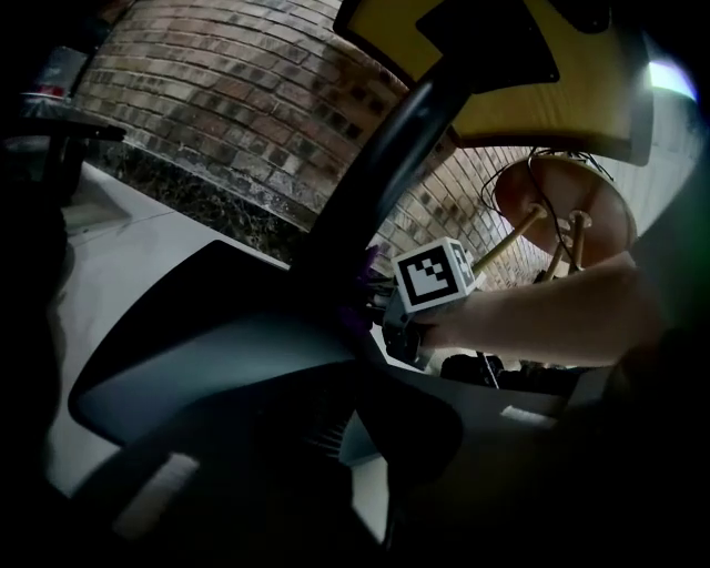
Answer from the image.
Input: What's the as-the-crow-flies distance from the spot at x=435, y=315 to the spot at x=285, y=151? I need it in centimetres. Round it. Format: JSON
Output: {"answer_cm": 53}
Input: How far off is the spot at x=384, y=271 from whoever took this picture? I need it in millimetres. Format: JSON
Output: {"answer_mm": 655}
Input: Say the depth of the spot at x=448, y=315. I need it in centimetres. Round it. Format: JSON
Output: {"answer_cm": 16}
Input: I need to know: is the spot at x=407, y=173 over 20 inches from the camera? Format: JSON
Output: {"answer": false}
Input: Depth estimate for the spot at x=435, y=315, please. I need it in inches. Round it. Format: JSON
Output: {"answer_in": 7}
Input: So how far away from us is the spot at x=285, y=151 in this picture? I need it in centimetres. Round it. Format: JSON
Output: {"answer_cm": 38}
